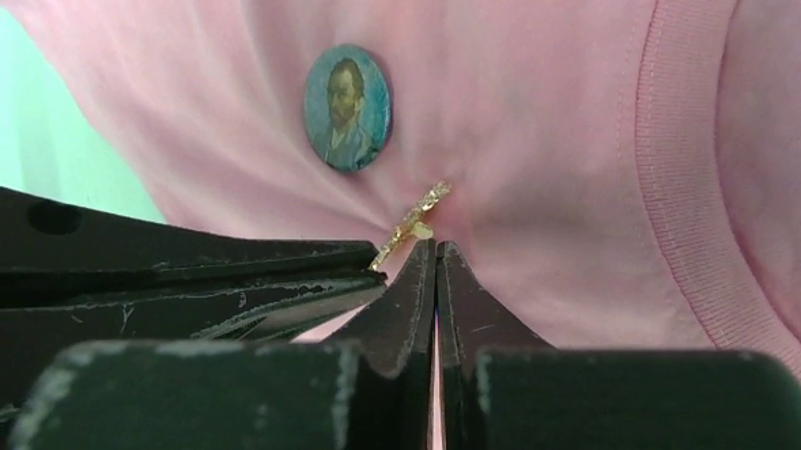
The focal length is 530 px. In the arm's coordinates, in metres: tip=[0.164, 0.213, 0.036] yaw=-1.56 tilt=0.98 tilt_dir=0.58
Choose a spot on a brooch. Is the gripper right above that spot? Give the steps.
Brooch: pixel (412, 222)
Spot straight below the gripper: (472, 245)
Offset right in the image: about -0.022 m
Offset up in the image: about 0.005 m
Image right, in the arm's axes = (cos(yaw), sin(yaw)) = (cos(-1.56), sin(-1.56)) = (0.011, -1.000)
Image up, in the arm's axes = (-sin(yaw), cos(yaw)) = (1.000, 0.011)
Move = offset right * image right + offset up * image up = -0.022 * (0.011, -1.000) + 0.005 * (1.000, 0.011) = (0.005, 0.022) m
Target = tip + move = (0.164, 0.213) + (0.005, 0.022) = (0.169, 0.235) m
Distance to move = sqrt(0.005^2 + 0.022^2) = 0.023 m
Lined up (within 0.02 m)? 0.023 >= 0.02, so no
